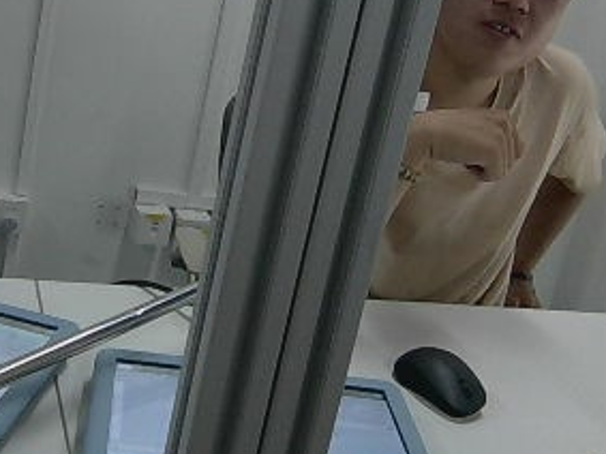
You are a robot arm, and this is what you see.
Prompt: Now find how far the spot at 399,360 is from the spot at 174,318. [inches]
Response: roughly 10.0 inches

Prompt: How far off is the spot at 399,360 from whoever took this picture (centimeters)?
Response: roughly 111.0 centimeters

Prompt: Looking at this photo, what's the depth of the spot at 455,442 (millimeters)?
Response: roughly 1003 millimeters

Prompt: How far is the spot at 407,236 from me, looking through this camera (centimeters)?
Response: roughly 130.9 centimeters

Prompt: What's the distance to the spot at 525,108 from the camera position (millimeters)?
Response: roughly 1292 millimeters

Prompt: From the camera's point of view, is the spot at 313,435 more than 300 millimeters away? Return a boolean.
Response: true

